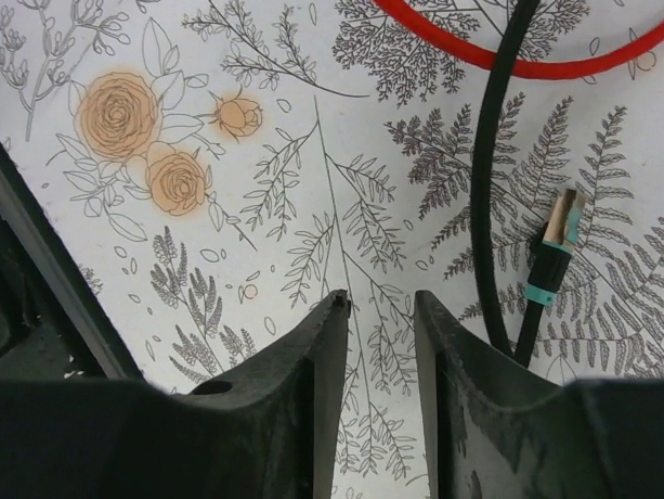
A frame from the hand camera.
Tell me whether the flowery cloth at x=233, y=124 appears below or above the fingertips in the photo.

above

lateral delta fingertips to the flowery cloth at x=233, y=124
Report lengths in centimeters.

6.2 centimeters left

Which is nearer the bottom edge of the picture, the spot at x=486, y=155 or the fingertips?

the fingertips

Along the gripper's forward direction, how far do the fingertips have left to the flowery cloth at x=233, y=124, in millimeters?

83 millimeters

